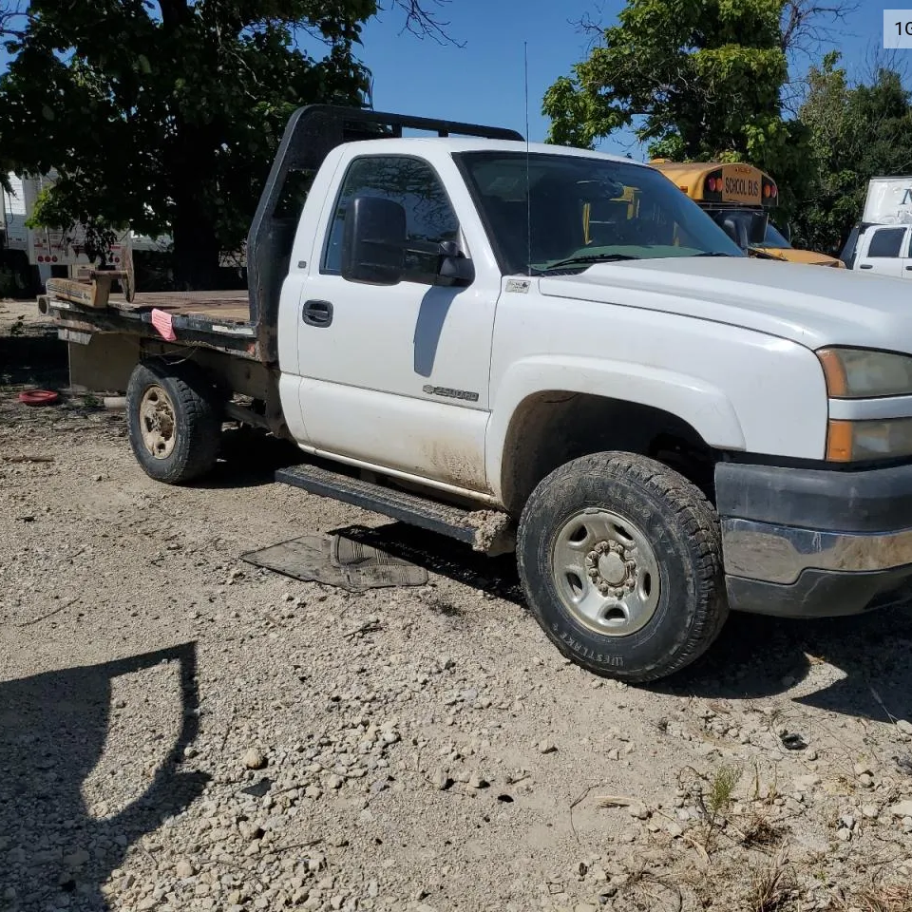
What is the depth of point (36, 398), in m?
8.984
